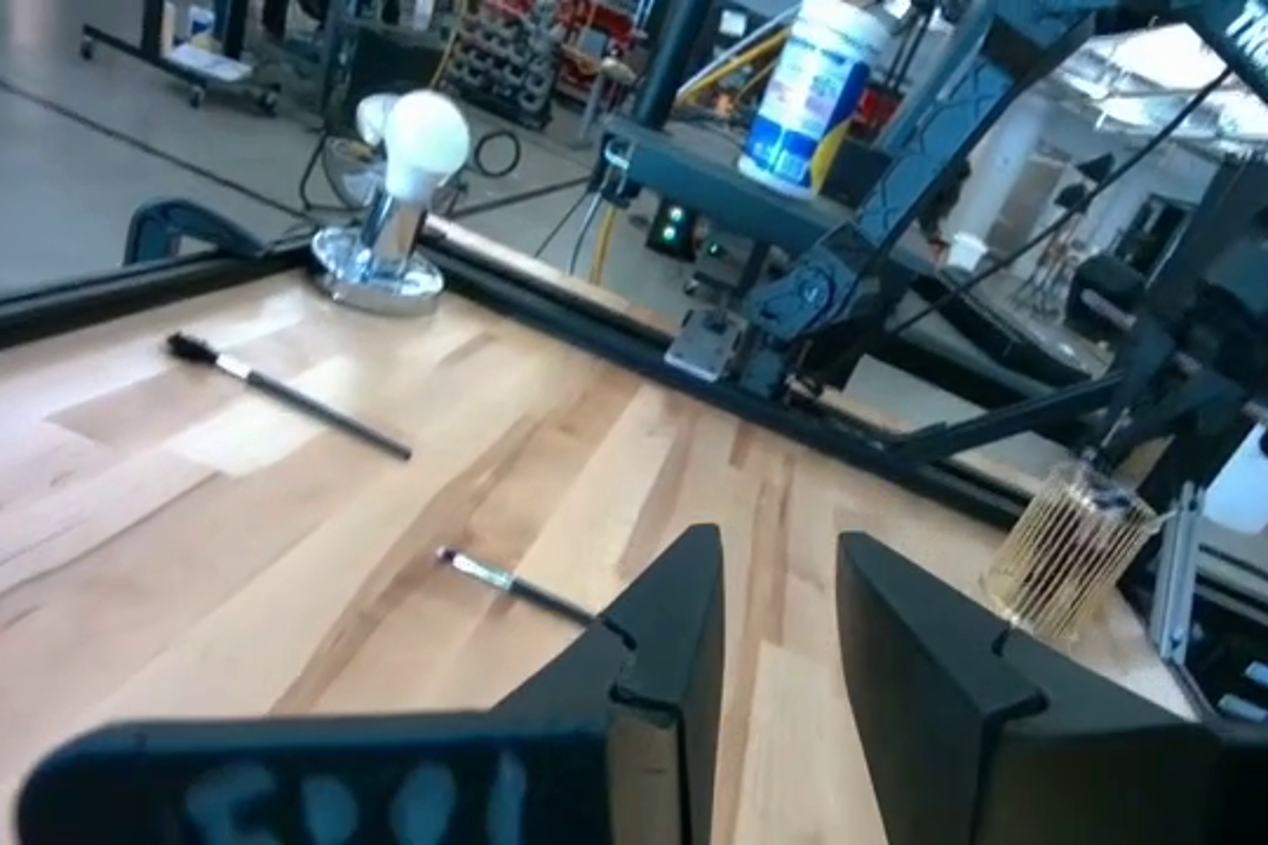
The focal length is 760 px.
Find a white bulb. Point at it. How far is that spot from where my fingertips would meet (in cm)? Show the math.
Where the fingertips would meet: at (791, 562), depth ≈ 11.0 cm
White bulb: at (423, 125), depth ≈ 52.6 cm
Forward = object depth − fingertip depth = 52.6 − 11.0 = 41.6 cm
Right of the fingertips ≈ -21.7 cm
Down from the fingertips ≈ -23.1 cm
Distance = √(forward² + right² + down²) = √(41.6² + (-21.7)² + (-23.1)²) = 52.3 cm
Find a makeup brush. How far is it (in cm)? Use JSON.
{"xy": [189, 348], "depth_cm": 42.2}
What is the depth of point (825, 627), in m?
0.44
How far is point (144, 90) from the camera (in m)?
3.33
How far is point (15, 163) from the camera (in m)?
2.32
